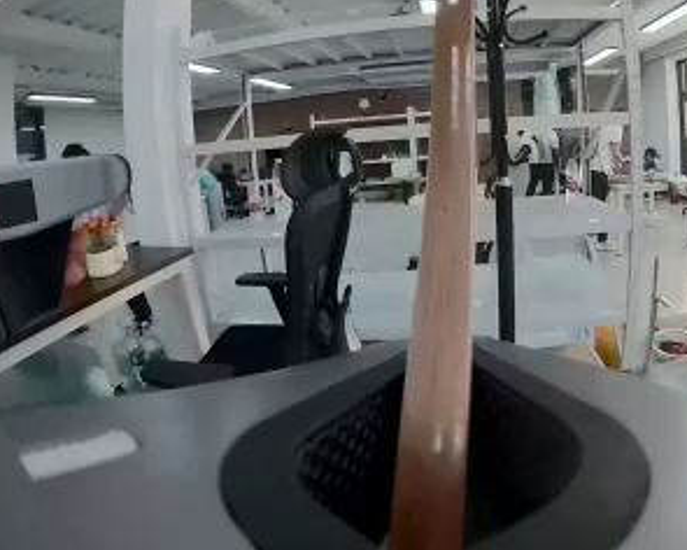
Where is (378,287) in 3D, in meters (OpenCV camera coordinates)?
(0.192, 0.075, 2.045)

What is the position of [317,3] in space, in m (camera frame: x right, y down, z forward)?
(-0.420, -2.576, 2.868)

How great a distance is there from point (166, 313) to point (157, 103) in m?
0.93

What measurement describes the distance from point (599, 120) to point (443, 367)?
51.87 inches

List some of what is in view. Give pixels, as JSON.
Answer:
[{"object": "hanger", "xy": [431, 278]}]

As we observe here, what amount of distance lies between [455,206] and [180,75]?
178.5cm

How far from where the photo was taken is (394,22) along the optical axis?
1.05 meters

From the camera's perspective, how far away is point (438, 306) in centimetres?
8.4

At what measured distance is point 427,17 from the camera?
1007 mm

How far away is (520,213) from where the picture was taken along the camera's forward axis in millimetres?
1457

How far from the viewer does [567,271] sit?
5.282ft

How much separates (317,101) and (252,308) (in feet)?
12.72

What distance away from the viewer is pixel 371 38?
128.6 cm

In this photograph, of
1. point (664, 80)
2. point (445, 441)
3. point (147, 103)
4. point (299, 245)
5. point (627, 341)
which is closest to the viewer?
point (445, 441)

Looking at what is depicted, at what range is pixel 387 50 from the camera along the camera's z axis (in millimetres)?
1503

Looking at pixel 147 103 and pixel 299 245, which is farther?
pixel 147 103

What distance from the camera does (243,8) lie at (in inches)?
102.04

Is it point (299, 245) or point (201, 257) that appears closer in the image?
point (299, 245)
